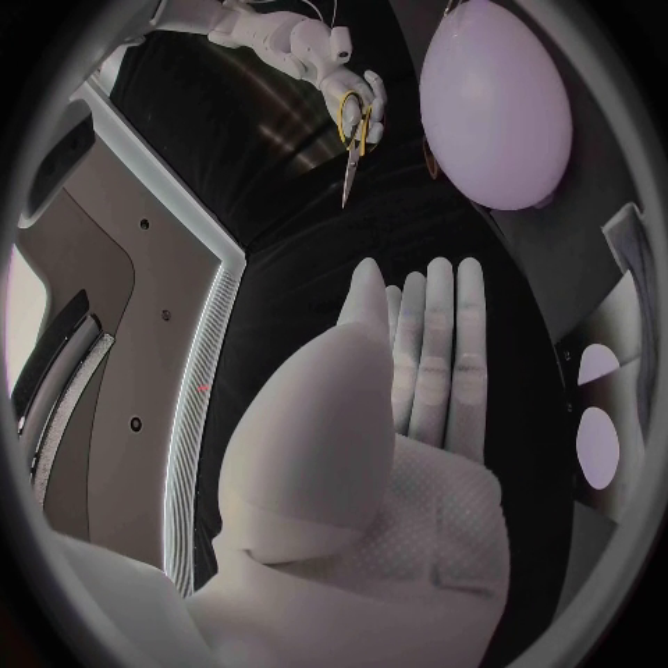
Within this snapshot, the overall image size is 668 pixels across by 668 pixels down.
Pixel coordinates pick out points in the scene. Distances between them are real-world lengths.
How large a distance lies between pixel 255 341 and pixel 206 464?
769 millimetres

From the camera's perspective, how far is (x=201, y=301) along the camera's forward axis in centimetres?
118.5

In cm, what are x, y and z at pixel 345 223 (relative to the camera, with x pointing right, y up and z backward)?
(5.8, 50.8, -100.8)

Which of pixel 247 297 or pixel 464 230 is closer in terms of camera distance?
pixel 464 230

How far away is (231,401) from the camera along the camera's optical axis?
102.6cm

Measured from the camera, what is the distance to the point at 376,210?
0.91m

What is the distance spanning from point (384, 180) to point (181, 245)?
1.44 metres

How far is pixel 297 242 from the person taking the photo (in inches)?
47.59

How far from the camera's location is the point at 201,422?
1075mm

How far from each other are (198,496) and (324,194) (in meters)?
1.93

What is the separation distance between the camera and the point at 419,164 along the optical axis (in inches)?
34.34

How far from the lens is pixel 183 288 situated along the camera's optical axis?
1.07 m

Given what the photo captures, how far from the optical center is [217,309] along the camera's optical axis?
1.29m

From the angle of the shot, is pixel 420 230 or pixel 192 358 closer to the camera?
pixel 420 230

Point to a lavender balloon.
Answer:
(496, 98)

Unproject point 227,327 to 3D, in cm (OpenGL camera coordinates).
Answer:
(-84.6, 4.1, -133.6)

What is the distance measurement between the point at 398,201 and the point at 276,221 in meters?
0.98

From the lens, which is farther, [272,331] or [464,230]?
[272,331]
